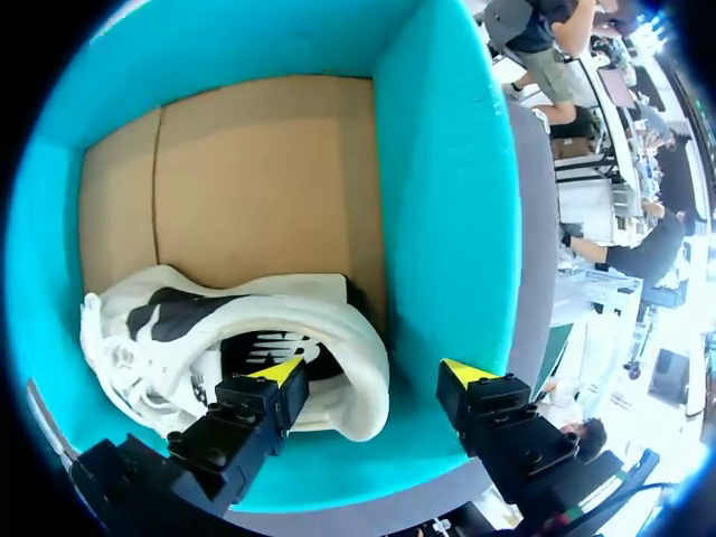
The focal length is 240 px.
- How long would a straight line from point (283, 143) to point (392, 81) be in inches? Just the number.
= 4.0
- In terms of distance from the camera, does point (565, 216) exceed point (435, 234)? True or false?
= True
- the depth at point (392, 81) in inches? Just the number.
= 5.4
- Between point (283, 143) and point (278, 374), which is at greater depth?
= point (283, 143)
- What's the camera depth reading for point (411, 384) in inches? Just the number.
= 7.3
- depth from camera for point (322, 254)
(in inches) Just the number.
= 7.5
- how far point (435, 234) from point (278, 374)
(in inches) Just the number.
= 4.3
